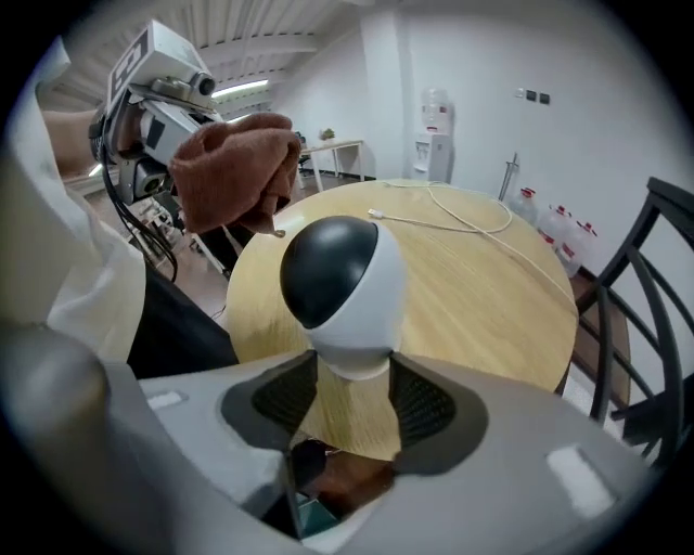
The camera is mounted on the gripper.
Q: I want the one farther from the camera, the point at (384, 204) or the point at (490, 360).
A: the point at (384, 204)
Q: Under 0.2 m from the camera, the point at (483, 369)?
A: yes
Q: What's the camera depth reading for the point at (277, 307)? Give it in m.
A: 0.155 m
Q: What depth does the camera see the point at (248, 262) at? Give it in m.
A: 0.214 m
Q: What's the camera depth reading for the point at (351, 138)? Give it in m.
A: 2.057 m
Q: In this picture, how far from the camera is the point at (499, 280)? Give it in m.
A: 0.141 m
